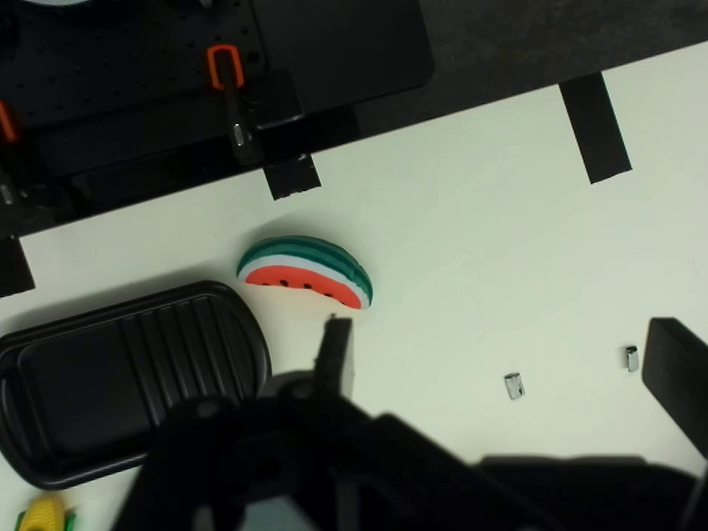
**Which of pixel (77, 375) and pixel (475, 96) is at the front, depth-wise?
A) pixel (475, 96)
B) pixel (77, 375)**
B

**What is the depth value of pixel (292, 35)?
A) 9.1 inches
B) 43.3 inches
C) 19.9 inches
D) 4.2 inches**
C

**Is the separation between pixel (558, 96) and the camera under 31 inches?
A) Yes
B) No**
A

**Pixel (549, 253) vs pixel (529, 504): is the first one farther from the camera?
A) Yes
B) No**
A

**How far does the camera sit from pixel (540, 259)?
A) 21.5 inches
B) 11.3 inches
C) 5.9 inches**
A

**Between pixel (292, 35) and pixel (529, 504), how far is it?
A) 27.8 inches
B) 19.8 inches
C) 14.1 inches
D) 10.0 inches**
B

